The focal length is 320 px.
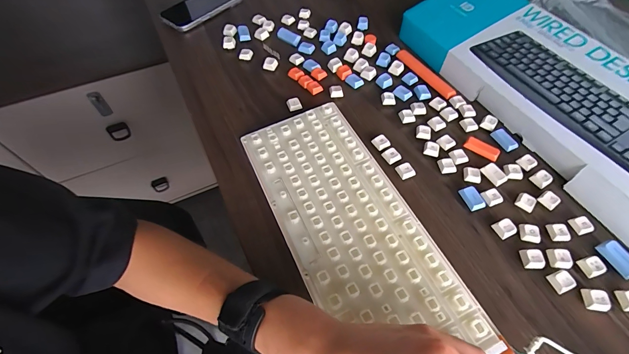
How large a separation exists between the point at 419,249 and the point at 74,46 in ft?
3.172

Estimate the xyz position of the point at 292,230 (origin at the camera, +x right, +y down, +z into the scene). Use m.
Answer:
(-0.022, 0.055, 0.328)

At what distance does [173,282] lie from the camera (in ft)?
0.879

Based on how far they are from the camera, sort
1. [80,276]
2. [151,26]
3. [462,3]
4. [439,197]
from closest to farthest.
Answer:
[80,276] < [439,197] < [462,3] < [151,26]

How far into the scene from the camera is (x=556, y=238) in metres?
0.329

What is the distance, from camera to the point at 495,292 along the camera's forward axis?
1.004 feet

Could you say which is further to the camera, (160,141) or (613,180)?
(160,141)

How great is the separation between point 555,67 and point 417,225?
0.292 metres

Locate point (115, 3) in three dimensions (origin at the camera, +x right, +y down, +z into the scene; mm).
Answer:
(-517, -453, 832)

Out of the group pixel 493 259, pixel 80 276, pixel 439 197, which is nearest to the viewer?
pixel 80 276

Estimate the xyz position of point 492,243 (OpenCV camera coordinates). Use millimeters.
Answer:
(188, 70, 332)

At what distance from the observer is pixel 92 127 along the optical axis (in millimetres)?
808

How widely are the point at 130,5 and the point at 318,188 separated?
848 millimetres

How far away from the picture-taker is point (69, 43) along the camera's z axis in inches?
32.07

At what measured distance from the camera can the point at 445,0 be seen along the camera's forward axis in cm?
49.0

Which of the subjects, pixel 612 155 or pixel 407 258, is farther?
pixel 612 155

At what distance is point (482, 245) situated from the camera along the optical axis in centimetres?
33.1

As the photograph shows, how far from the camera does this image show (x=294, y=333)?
22.2 cm

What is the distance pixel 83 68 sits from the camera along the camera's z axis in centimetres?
71.5

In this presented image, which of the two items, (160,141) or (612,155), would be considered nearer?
(612,155)

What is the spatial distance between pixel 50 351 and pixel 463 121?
0.494 m

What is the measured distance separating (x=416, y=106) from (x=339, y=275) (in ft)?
0.841

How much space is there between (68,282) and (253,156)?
20.5 centimetres
